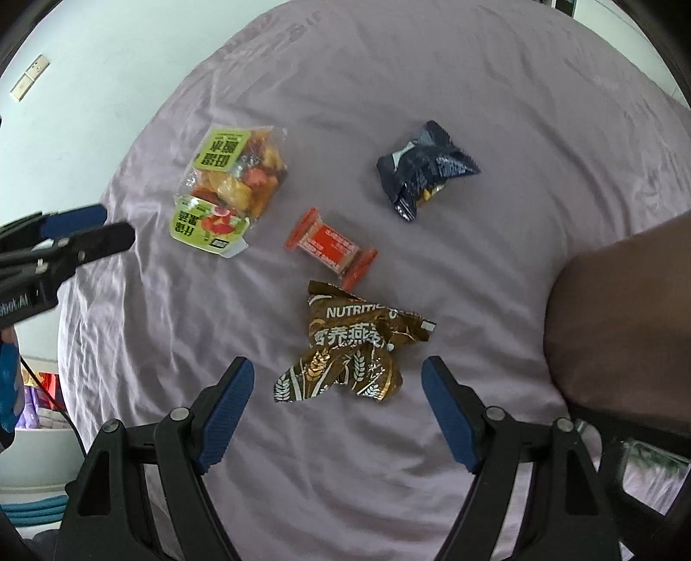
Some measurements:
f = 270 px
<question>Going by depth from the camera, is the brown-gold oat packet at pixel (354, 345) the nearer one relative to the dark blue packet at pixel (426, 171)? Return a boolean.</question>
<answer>true</answer>
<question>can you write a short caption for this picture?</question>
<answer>a robot gripper hovers over a few wrapped snacks scattered on a wrinkled cloth.</answer>
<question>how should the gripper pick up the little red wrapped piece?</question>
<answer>pinch gently across its narrow middle</answer>
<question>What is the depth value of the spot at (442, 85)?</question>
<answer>208 millimetres</answer>
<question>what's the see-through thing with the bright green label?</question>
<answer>it's a clear packet of colorful mixed snack pieces.</answer>
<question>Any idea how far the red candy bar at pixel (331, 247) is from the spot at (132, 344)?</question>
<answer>225 millimetres</answer>
